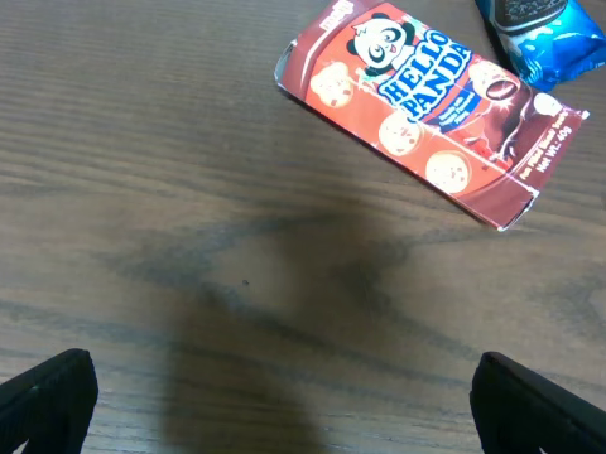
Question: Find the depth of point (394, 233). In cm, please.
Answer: The camera is 21.8 centimeters from point (394, 233).

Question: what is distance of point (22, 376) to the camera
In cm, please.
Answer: I'd say 7.5 centimeters.

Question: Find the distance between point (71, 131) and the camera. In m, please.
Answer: It's about 0.223 meters away.

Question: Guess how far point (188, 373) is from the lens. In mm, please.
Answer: Approximately 184 millimeters.

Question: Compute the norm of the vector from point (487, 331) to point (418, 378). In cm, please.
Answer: 4.3 centimeters or so.

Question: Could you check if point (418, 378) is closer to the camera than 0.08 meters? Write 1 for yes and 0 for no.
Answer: 0

